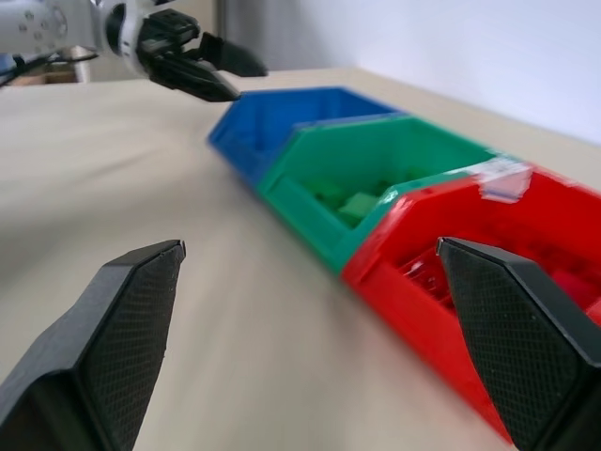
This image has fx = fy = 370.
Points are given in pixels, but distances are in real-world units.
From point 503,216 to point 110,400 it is 30.2 cm.
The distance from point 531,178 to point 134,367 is 31.2 cm.
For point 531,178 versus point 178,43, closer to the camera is point 531,178.
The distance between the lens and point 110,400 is 6.2 cm.
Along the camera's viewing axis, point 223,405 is 18.7 cm out.
